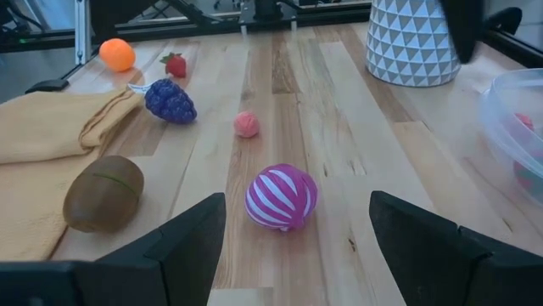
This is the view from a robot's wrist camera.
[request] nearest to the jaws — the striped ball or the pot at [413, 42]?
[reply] The striped ball.
